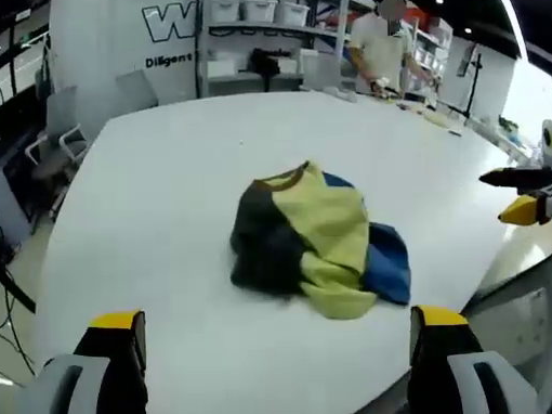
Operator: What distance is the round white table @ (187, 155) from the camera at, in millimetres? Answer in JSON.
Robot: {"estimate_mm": 529}
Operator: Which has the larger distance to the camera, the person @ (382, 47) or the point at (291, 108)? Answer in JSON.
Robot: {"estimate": "person @ (382, 47)"}
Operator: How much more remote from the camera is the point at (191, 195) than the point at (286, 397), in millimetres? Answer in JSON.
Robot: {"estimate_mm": 236}
